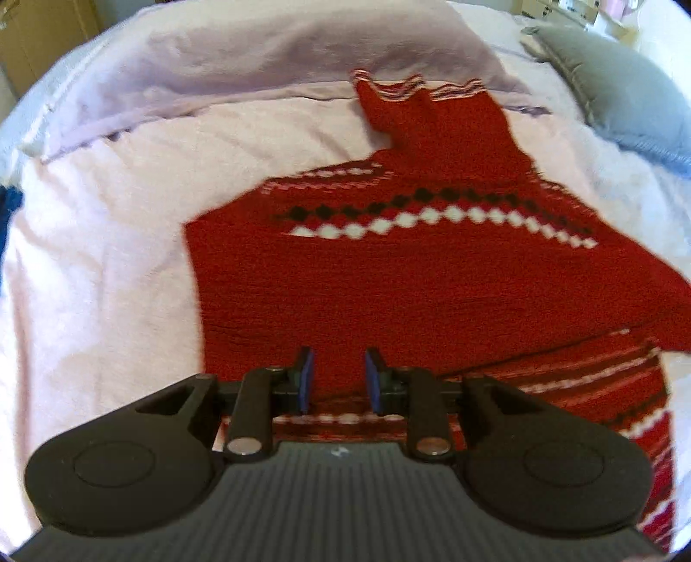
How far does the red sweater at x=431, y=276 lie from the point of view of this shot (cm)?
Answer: 23.0 cm.
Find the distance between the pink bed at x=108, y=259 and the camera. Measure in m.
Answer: 0.231 m.
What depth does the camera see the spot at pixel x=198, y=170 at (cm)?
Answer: 27.9 cm.
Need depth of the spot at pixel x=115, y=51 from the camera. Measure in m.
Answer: 0.278 m.
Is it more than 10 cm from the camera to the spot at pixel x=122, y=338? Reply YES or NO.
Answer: YES.
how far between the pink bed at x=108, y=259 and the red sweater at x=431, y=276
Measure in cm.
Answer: 27.0 cm.
